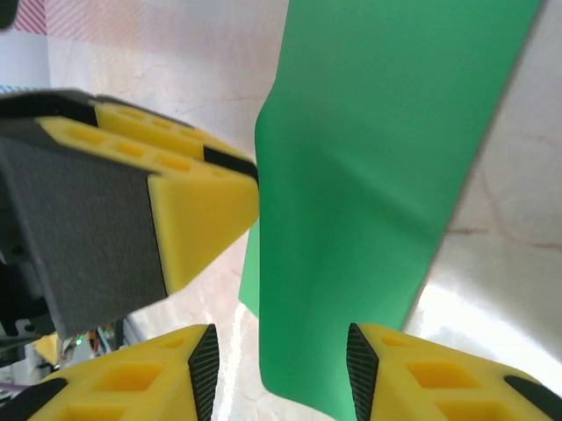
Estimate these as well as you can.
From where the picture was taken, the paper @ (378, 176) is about 4.9 inches away.
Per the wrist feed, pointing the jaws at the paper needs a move up.
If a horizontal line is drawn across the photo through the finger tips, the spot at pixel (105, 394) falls below it.
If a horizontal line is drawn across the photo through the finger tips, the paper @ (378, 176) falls above it.
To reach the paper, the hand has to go right.
